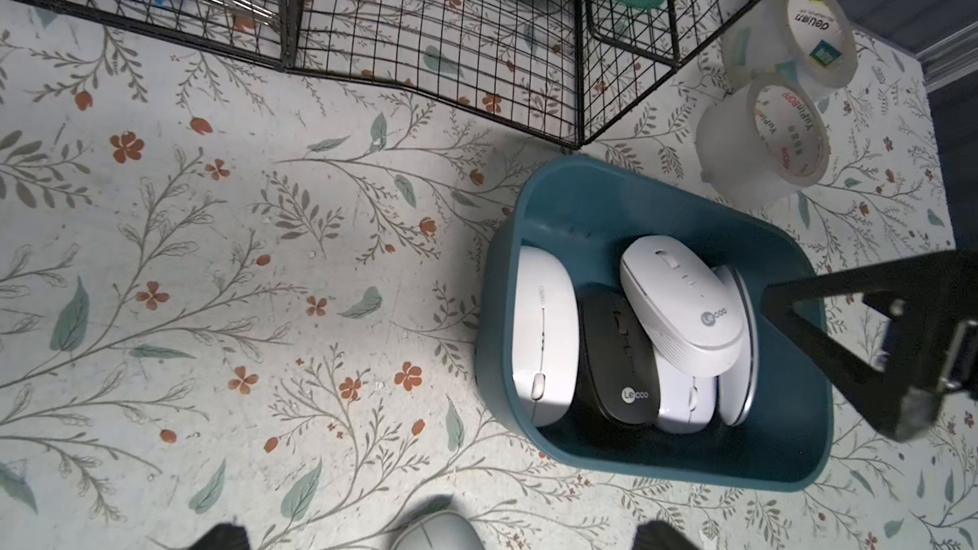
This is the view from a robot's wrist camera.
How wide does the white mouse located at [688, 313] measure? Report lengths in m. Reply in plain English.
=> A gripper closing on the white mouse located at [688, 313] needs an opening of about 0.059 m.
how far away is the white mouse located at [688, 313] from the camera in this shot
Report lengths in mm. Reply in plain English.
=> From the lens, the white mouse located at [688, 313] is about 260 mm away.
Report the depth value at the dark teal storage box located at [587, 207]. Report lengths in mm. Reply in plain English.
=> The dark teal storage box located at [587, 207] sits 274 mm from the camera.
